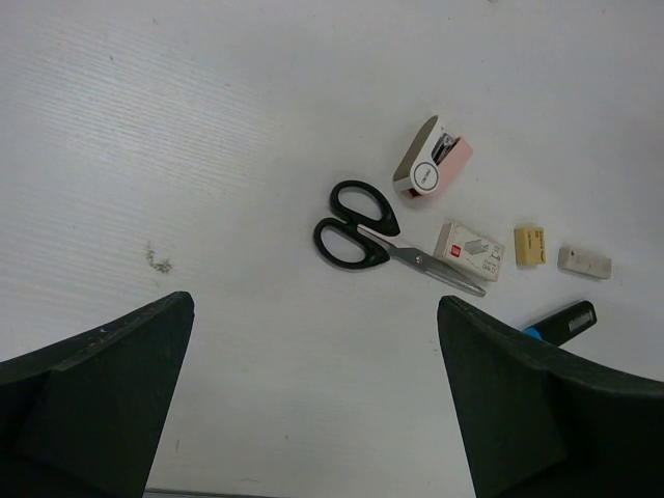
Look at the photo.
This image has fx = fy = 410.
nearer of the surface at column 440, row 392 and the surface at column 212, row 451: The surface at column 212, row 451
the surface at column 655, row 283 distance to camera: 40.8 cm
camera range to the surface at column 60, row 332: 24.0 cm
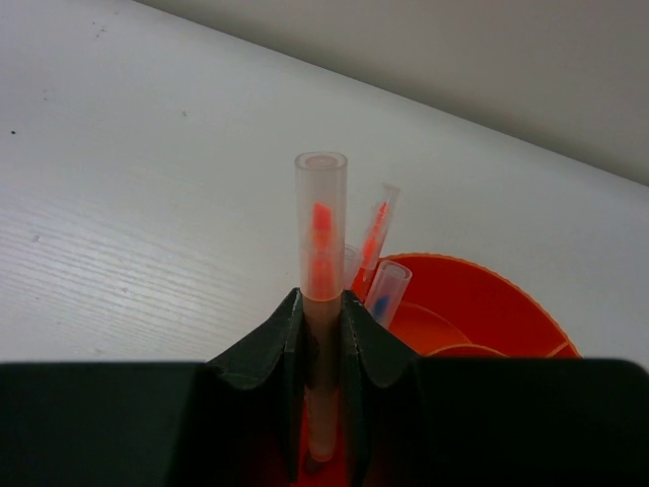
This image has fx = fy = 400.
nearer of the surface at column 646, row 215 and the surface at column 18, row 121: The surface at column 18, row 121
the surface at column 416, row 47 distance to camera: 30.9 cm
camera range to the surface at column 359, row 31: 31.1 cm
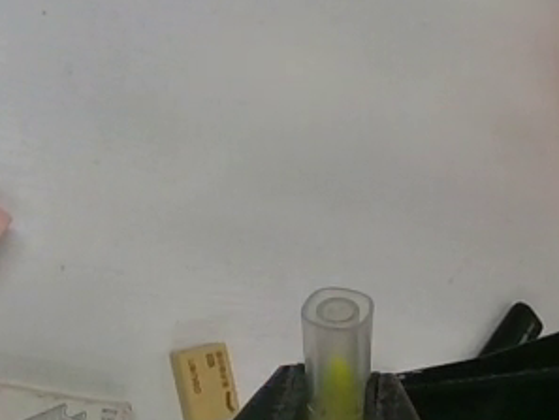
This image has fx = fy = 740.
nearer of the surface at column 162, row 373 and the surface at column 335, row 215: The surface at column 162, row 373
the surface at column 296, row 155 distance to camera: 36.1 cm
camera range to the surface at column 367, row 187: 37.8 cm
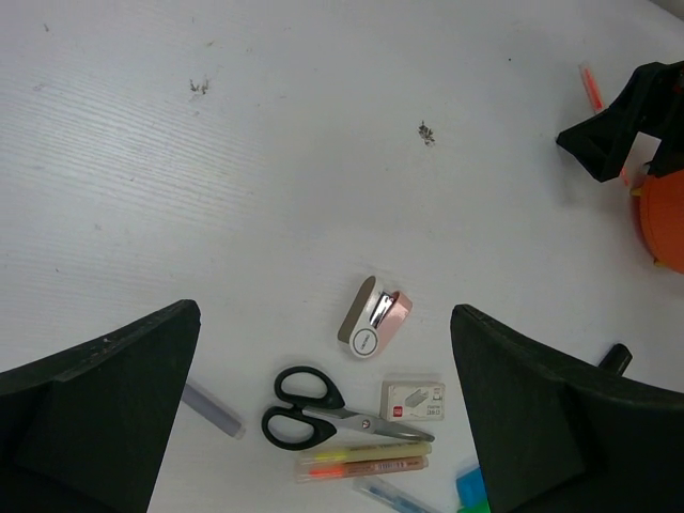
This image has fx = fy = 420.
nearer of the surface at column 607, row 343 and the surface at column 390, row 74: The surface at column 390, row 74
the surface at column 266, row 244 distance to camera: 32.8 cm
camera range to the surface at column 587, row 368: 8.9 cm
